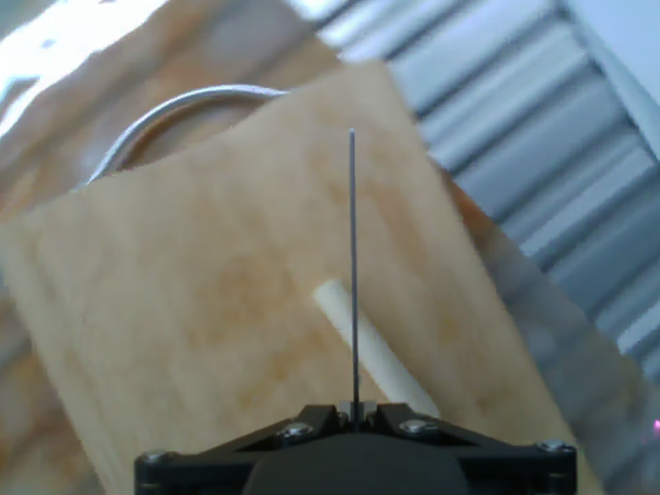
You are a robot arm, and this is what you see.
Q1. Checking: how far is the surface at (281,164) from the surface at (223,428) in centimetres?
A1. ~14.6 cm

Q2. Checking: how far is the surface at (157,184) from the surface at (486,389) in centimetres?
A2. ~21.2 cm

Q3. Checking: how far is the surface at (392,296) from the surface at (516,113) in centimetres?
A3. ~13.2 cm

